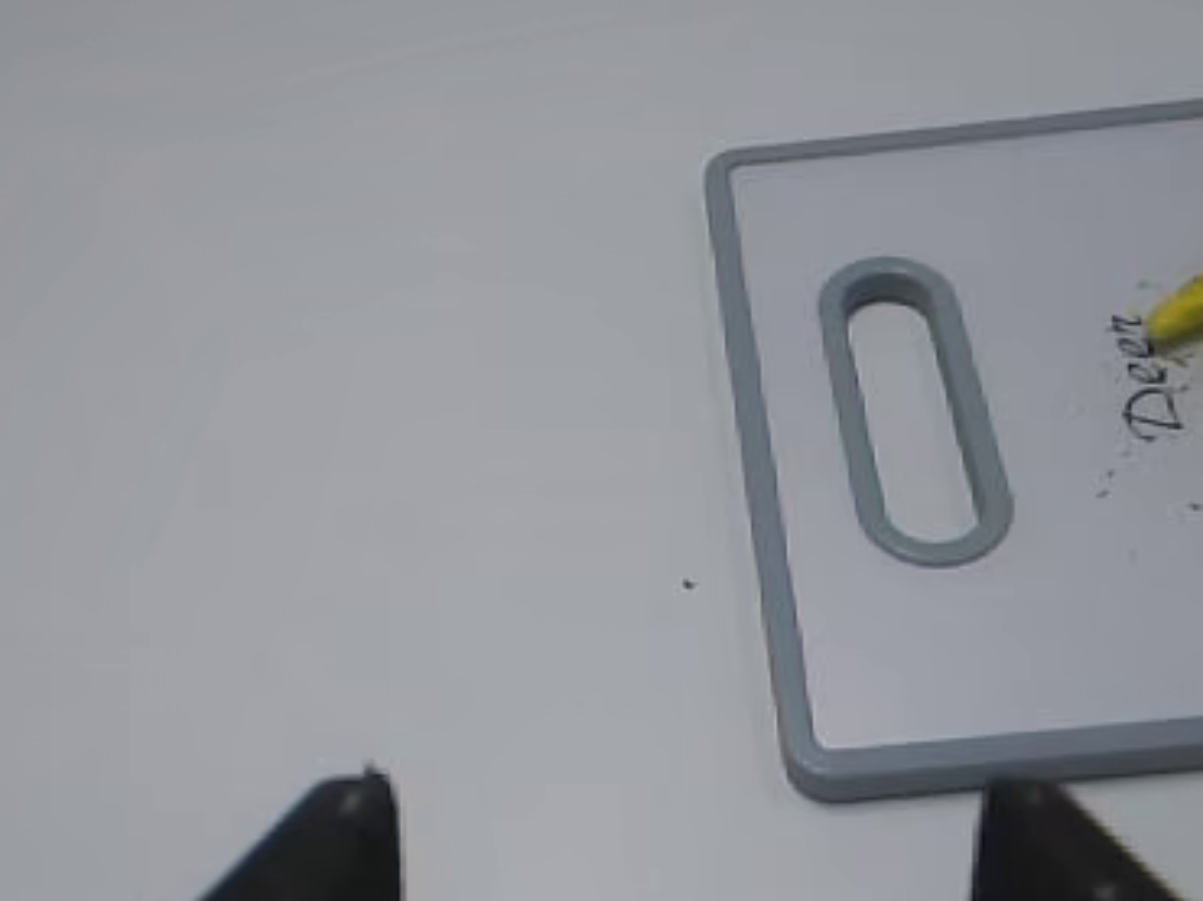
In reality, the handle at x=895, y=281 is 4.0 centimeters wide.
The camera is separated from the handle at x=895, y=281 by 46.5 centimeters.
